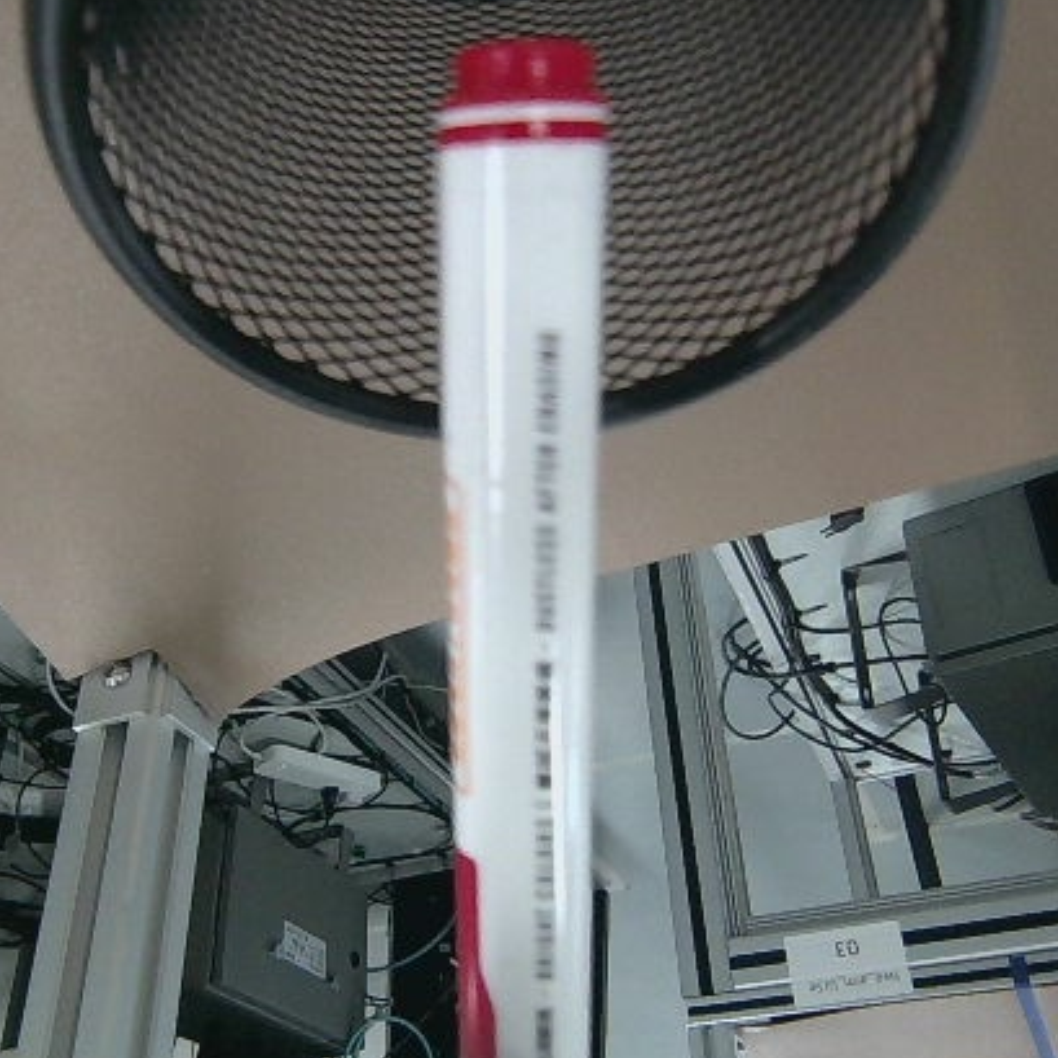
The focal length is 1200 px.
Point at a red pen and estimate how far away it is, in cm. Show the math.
Pixel: (521, 609)
Edge pixels: (448, 619), (593, 619)
Size in the image = 593 - 448 = 145 px
True size ≈ 1.3 cm
Depth = focal length · true size / size in the image = 1200 · 1.3 / 145 = 10.8 cm
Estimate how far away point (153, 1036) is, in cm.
32.8
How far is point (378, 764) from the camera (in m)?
2.063
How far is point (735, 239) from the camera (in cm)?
15.1
